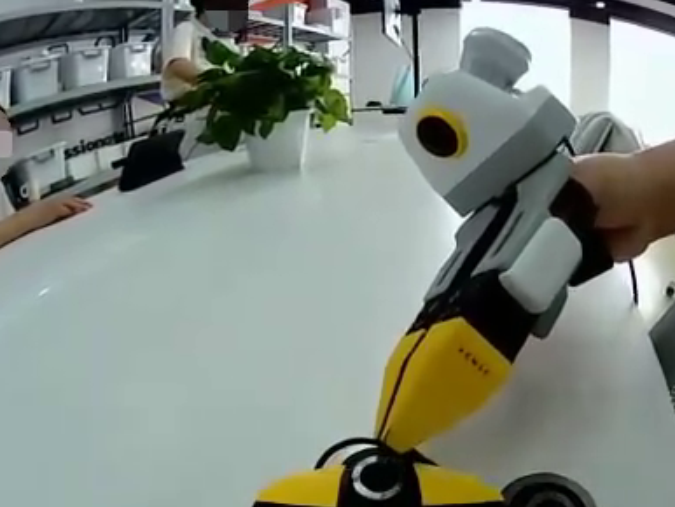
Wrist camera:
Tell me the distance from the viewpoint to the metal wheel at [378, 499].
It's roughly 10.3 centimetres from the lens.
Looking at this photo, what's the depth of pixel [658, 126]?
Somewhere near 359.6 centimetres.
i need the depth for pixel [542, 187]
About 13.2 centimetres from the camera.
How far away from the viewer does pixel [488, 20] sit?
441.5 centimetres.
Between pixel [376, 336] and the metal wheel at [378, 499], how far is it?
Somewhere around 12.5 centimetres.
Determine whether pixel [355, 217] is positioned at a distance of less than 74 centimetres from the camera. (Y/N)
Y
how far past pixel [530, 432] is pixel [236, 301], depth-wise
Approximately 13.8 centimetres.
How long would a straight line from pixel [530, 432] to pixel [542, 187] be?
It's about 11.2 centimetres.
